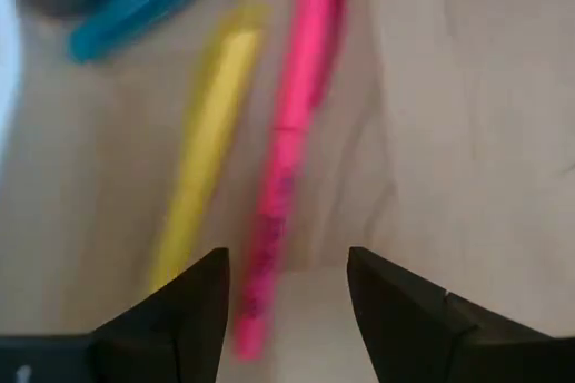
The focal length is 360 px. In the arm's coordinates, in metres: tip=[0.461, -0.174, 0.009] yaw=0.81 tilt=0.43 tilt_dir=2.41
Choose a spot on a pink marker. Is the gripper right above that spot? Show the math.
Pink marker: at (316, 31)
Going straight down, the gripper lands at: (289, 263)
Gap right in the image ≈ 0.010 m
Gap up in the image ≈ 0.074 m
Image right, in the arm's axes = (cos(yaw), sin(yaw)) = (cos(0.81), sin(0.81)) = (0.689, 0.724)
Image up, in the arm's axes = (-sin(yaw), cos(yaw)) = (-0.724, 0.689)
Move = gap right · image right + gap up · image up = 0.010 · (0.689, 0.724) + 0.074 · (-0.724, 0.689) = (-0.047, 0.058) m
New position = tip + move = (0.461, -0.174) + (-0.047, 0.058) = (0.414, -0.116) m
Distance to move = √((-0.047)² + 0.058²) = 0.075 m
Lined up (within 0.02 m)? 0.075 ≥ 0.02, so no
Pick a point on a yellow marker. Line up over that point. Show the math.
Yellow marker: at (231, 50)
Going straight down, the gripper lands at: (289, 263)
Gap right in the image ≈ -0.017 m
Gap up in the image ≈ 0.066 m
Image right, in the arm's axes = (cos(yaw), sin(yaw)) = (cos(0.81), sin(0.81)) = (0.689, 0.724)
Image up, in the arm's axes = (-sin(yaw), cos(yaw)) = (-0.724, 0.689)
Move = gap right · image right + gap up · image up = -0.017 · (0.689, 0.724) + 0.066 · (-0.724, 0.689) = (-0.059, 0.033) m
New position = tip + move = (0.461, -0.174) + (-0.059, 0.033) = (0.402, -0.141) m
Distance to move = √((-0.059)² + 0.033²) = 0.068 m
Lined up to begin with (within 0.02 m)? 0.068 ≥ 0.02, so no
